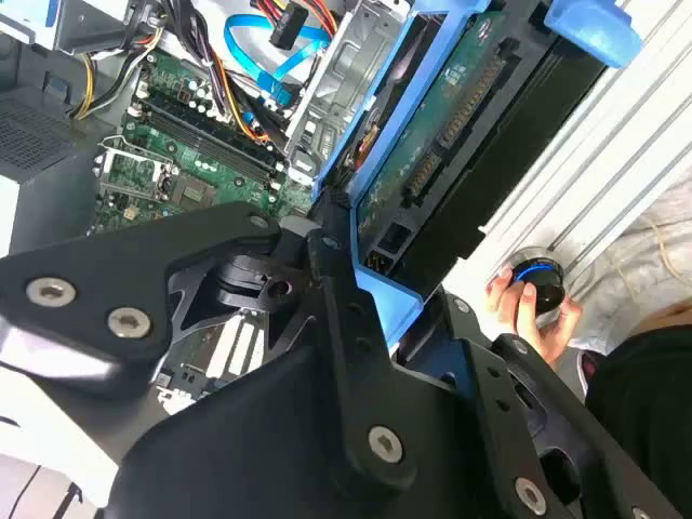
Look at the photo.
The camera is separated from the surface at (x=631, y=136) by 44.1 centimeters.
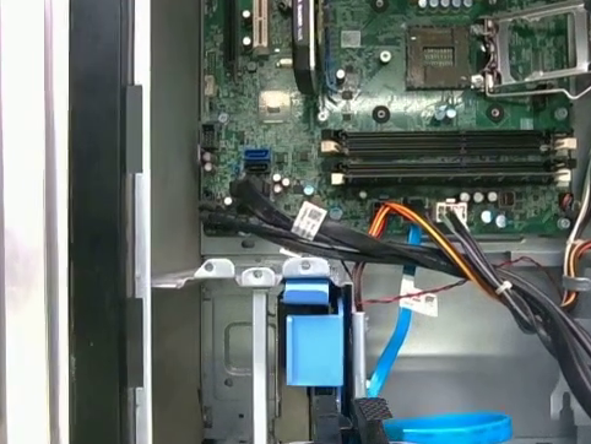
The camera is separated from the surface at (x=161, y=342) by 25.5 centimeters.
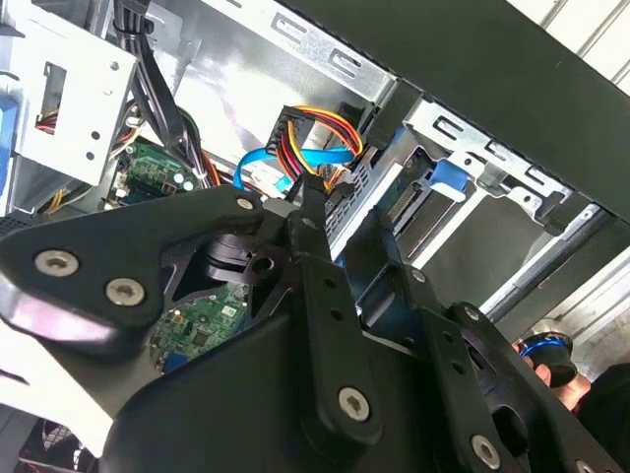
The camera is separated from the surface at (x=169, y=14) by 22.4 centimeters.
